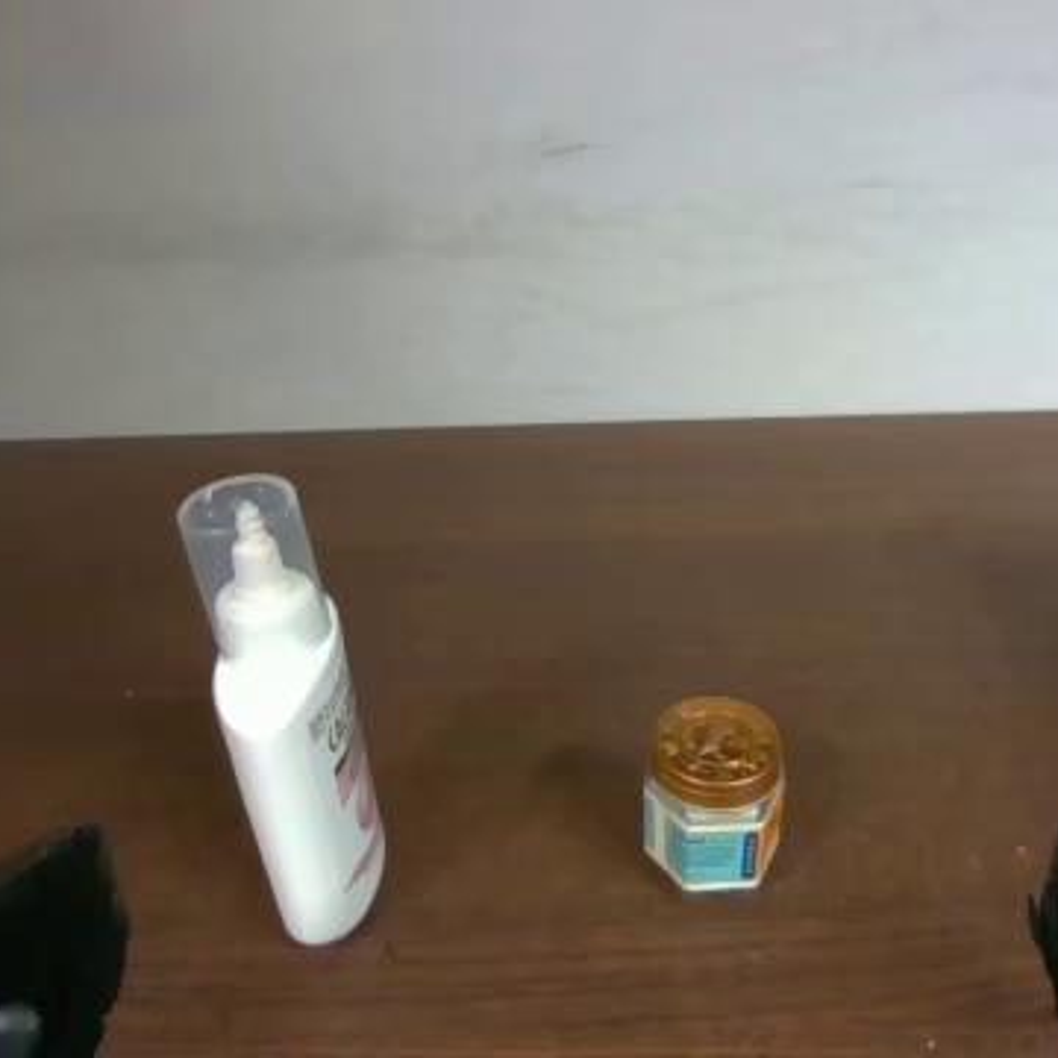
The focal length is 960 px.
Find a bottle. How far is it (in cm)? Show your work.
Position in the image: (283, 686)
Endpoints: (222, 723), (351, 695)
Apparent span = √((351 - 222)² + (723 - 695)²) = 132 px
Physical span ≈ 3.3 cm
Depth = focal length · physical span / apparent span = 960 · 3.3 / 132 = 24.0 cm
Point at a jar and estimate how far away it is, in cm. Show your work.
Position in the image: (715, 774)
Endpoints: (714, 697), (714, 891)
Apparent span = 891 - 697 = 194 px
Physical span ≈ 6.0 cm
Depth = focal length · physical span / apparent span = 960 · 6.0 / 194 = 29.7 cm
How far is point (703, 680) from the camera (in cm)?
39.4
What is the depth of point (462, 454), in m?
0.59
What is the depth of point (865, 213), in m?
0.56
